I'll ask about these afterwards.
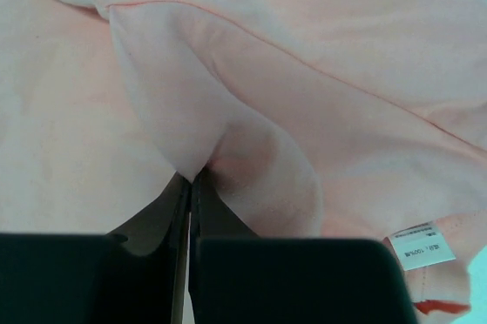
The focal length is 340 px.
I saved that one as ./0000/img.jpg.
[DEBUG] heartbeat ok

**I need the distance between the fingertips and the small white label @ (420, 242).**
11.3 centimeters

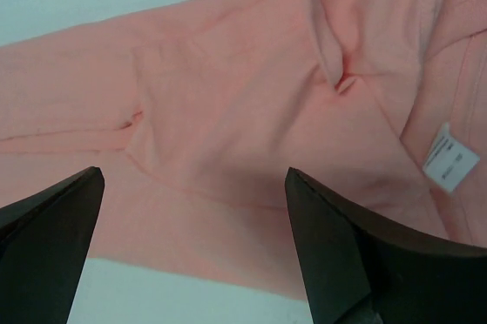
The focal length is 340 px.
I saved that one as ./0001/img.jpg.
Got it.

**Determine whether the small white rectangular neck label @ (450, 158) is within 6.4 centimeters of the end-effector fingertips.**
No

